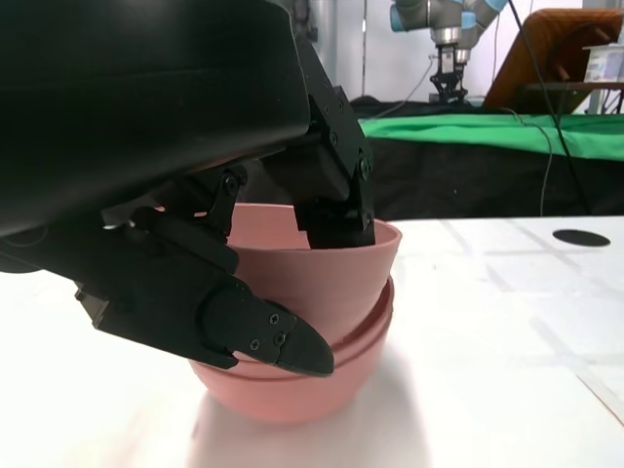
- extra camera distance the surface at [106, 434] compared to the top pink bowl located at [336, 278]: 0.07 m
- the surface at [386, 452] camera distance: 0.19 m
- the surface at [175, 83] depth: 0.06 m
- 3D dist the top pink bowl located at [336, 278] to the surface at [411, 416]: 0.12 m
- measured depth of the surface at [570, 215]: 0.74 m
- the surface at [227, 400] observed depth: 0.19 m
